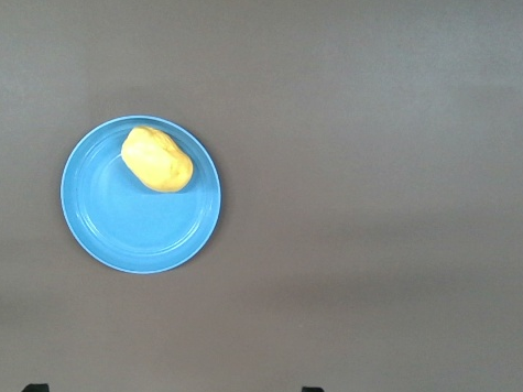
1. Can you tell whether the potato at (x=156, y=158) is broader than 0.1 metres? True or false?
False.
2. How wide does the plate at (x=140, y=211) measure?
About 0.202 metres.
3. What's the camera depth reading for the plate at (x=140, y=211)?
About 0.554 metres.
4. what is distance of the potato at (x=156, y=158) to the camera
About 0.492 metres.
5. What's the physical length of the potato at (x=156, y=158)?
About 0.090 metres.
